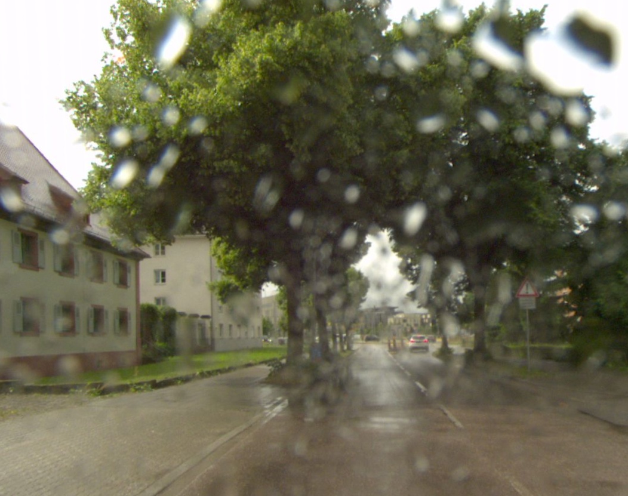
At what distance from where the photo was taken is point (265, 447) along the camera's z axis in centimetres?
757

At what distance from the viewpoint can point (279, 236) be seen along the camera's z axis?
19.1 metres

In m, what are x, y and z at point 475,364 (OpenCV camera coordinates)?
(7.86, 5.58, 24.90)

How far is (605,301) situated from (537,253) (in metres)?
5.24

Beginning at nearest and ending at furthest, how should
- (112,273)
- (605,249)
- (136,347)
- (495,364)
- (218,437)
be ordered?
(218,437), (495,364), (605,249), (112,273), (136,347)

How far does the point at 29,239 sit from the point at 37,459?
2157 centimetres

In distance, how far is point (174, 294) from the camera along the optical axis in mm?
54746

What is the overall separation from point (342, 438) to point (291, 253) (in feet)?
39.1

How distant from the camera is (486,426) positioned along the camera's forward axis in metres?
8.69

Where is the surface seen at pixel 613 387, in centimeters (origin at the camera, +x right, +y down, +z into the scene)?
(853, 390, 1419)

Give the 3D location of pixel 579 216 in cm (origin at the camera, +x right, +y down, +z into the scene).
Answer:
(1417, -164, 2803)

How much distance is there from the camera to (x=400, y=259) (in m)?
40.1

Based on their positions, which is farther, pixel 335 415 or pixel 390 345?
pixel 390 345

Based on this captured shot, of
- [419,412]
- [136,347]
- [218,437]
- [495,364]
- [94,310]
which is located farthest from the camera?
[136,347]

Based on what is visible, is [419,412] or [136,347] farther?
[136,347]

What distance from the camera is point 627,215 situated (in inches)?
1079

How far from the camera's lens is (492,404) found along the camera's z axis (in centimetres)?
1131

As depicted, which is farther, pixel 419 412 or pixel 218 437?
pixel 419 412

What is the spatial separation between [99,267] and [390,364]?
1765 cm

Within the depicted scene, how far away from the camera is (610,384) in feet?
48.4

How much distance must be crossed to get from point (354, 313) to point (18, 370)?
32205 mm

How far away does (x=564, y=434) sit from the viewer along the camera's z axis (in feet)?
26.3

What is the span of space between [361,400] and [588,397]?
5649 mm
